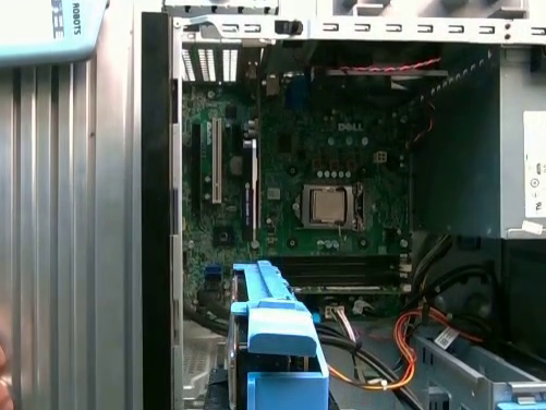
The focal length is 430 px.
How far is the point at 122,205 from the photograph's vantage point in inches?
17.73

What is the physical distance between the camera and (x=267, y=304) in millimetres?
124

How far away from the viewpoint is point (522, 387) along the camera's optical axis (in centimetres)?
31.6

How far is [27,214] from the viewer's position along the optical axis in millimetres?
439

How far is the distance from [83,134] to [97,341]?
0.222 meters

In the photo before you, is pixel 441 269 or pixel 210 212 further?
pixel 441 269

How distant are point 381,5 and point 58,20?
1.049 feet

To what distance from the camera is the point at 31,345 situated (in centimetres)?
43.7

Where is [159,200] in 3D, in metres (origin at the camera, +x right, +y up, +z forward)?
(-0.076, 0.003, 0.284)

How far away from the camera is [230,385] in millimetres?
125

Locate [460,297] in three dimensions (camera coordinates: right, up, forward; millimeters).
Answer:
(203, -100, 478)

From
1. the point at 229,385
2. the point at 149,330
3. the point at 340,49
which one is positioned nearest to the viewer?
the point at 229,385

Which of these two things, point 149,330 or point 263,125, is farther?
point 263,125

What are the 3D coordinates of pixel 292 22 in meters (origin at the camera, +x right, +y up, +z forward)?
(0.013, 0.124, 0.297)

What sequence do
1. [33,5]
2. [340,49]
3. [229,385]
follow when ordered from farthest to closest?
1. [33,5]
2. [340,49]
3. [229,385]

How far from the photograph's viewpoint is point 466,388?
35.1 centimetres

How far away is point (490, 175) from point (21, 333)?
1.547 ft

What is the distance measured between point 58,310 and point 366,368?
32.3cm

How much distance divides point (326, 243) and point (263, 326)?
34.4cm

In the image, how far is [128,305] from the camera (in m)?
0.448

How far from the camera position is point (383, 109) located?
462 mm

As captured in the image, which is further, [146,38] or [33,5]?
[33,5]

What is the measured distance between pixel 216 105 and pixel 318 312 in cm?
23.4
